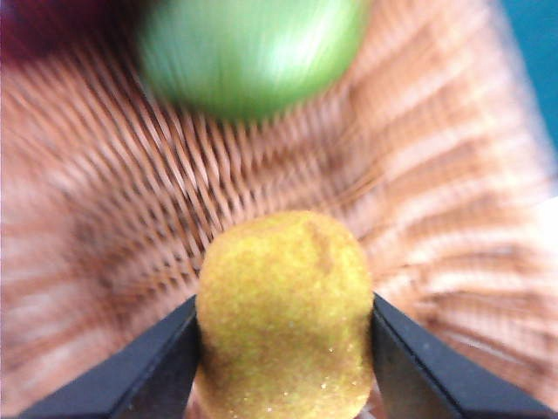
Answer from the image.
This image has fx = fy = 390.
extra depth of the green fruit located at (248,51) over the golden-brown fruit located at (284,314): 0.034 m
depth reading for the point at (103,38): 0.166 m
the point at (398,114) range from camera: 0.159 m
